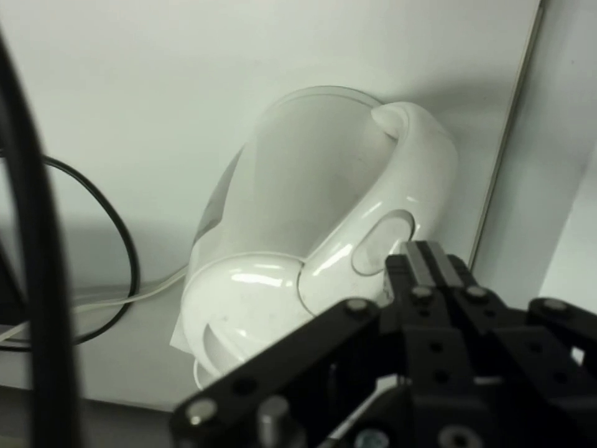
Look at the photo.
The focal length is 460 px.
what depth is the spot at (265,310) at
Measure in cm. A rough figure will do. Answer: 21
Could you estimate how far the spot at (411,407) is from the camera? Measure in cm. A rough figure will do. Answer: 9
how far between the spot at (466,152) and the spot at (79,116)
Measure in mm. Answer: 358
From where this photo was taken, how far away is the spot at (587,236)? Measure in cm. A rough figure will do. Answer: 27
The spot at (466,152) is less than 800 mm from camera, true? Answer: Yes.
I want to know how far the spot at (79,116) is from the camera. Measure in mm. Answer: 450
